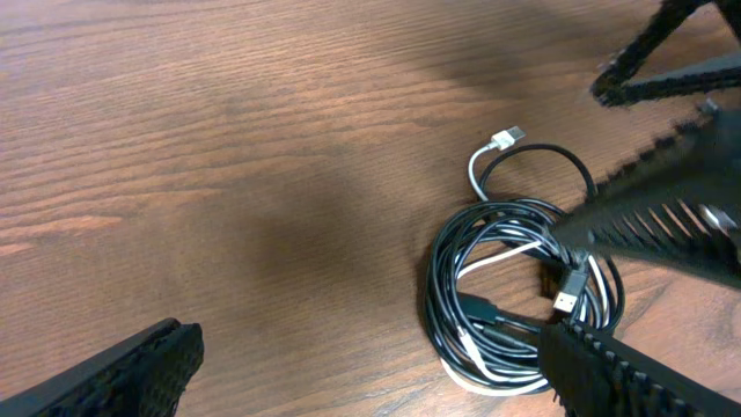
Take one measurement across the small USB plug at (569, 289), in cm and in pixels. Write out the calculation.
Real size ≈ 3.0 cm
Edges: (560, 309), (579, 270)
Size in pixels = sqrt((579 - 560)^2 + (309 - 270)^2) = 43 px
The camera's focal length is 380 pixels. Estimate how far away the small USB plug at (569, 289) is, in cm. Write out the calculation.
Depth = focal length * real size / size in pixels = 380 * 3.0 / 43 = 26.5 cm
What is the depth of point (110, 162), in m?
0.296
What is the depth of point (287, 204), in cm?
28.7
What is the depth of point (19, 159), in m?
0.294
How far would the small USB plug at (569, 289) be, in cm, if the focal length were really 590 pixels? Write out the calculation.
Depth = focal length * real size / size in pixels = 590 * 3.0 / 43 = 41.2 cm
